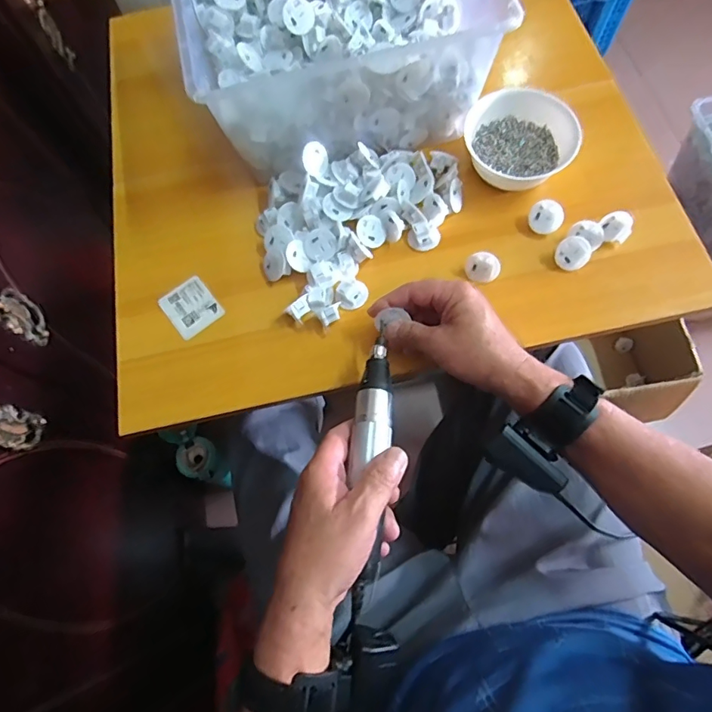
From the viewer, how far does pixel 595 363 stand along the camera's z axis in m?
0.945

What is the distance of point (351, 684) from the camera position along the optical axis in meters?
0.327

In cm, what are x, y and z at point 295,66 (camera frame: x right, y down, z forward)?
(-6.3, -30.2, 50.8)

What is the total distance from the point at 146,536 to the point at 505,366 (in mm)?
535

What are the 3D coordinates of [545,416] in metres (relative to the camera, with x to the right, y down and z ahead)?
(0.151, 0.048, 0.390)

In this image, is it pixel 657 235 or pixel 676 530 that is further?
pixel 657 235

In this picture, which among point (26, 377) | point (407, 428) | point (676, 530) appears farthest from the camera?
point (407, 428)

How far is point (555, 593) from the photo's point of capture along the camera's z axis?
44.7 cm

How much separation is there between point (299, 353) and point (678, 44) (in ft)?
4.569

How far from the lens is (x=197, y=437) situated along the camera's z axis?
29.91 inches

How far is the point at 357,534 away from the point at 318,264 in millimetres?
268

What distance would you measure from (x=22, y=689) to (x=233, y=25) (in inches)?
25.81

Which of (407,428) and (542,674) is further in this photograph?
(407,428)

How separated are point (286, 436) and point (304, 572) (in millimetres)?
304

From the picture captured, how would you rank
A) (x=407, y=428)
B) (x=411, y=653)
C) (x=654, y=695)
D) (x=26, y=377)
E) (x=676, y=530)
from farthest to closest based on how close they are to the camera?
(x=407, y=428) → (x=26, y=377) → (x=411, y=653) → (x=676, y=530) → (x=654, y=695)

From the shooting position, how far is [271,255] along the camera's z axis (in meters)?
0.506

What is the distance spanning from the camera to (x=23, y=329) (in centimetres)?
48.6

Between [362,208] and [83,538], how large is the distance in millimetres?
473

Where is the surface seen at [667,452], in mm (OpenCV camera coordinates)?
(229, 71, 358)

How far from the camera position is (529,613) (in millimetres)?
433

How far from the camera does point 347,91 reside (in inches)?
18.00

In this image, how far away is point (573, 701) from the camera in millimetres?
299

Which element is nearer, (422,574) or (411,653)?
(411,653)
